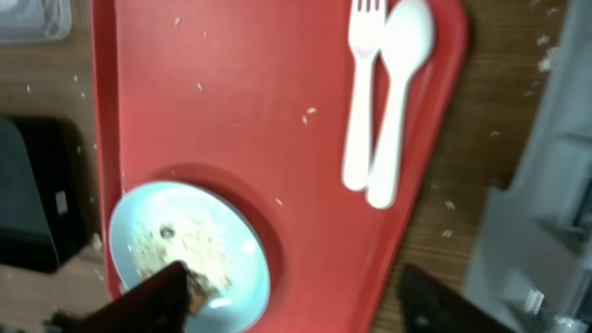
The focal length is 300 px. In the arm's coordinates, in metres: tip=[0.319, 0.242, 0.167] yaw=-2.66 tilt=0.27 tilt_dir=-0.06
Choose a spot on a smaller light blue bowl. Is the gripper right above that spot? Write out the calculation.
Smaller light blue bowl: pixel (231, 314)
Spot straight below the gripper: (340, 151)
Gap right in the image ~ -0.109 m
Gap up in the image ~ -0.189 m
Image right, in the arm's axes = (cos(yaw), sin(yaw)) = (cos(-2.66), sin(-2.66)) = (-0.886, -0.463)
Image up, in the arm's axes = (-sin(yaw), cos(yaw)) = (0.463, -0.886)
Move = gap right * image right + gap up * image up = -0.109 * (-0.886, -0.463) + (-0.189) * (0.463, -0.886) = (0.009, 0.218) m
New position = tip + move = (0.319, 0.242) + (0.009, 0.218) = (0.328, 0.460) m
Distance to move = sqrt(0.009**2 + 0.218**2) = 0.218 m
Lined up (within 0.02 m)? 0.218 >= 0.02, so no
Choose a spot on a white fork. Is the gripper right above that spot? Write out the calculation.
White fork: pixel (366, 19)
Spot straight below the gripper: (340, 151)
Gap right in the image ~ 0.015 m
Gap up in the image ~ 0.099 m
Image right, in the arm's axes = (cos(yaw), sin(yaw)) = (cos(-2.66), sin(-2.66)) = (-0.886, -0.463)
Image up, in the arm's axes = (-sin(yaw), cos(yaw)) = (0.463, -0.886)
Move = gap right * image right + gap up * image up = 0.015 * (-0.886, -0.463) + 0.099 * (0.463, -0.886) = (0.033, -0.095) m
New position = tip + move = (0.319, 0.242) + (0.033, -0.095) = (0.352, 0.147) m
Distance to move = sqrt(0.033**2 + (-0.095)**2) = 0.101 m
Lined up (within 0.02 m)? 0.101 >= 0.02, so no
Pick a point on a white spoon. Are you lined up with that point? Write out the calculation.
White spoon: pixel (408, 38)
Spot straight below the gripper: (340, 151)
Gap right in the image ~ 0.043 m
Gap up in the image ~ 0.087 m
Image right, in the arm's axes = (cos(yaw), sin(yaw)) = (cos(-2.66), sin(-2.66)) = (-0.886, -0.463)
Image up, in the arm's axes = (-sin(yaw), cos(yaw)) = (0.463, -0.886)
Move = gap right * image right + gap up * image up = 0.043 * (-0.886, -0.463) + 0.087 * (0.463, -0.886) = (0.002, -0.097) m
New position = tip + move = (0.319, 0.242) + (0.002, -0.097) = (0.321, 0.145) m
Distance to move = sqrt(0.002**2 + (-0.097)**2) = 0.097 m
Lined up (within 0.02 m)? 0.097 >= 0.02, so no
